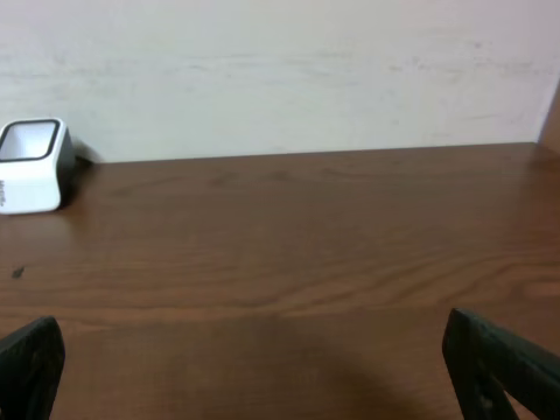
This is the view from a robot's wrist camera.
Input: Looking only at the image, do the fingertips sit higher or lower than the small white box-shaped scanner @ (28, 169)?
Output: Lower
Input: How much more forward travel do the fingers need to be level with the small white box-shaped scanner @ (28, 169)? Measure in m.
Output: 0.357
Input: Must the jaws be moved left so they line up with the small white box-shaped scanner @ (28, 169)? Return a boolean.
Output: True
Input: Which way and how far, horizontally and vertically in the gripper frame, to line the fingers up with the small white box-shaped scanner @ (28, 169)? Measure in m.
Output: left 0.264, then down 0.074
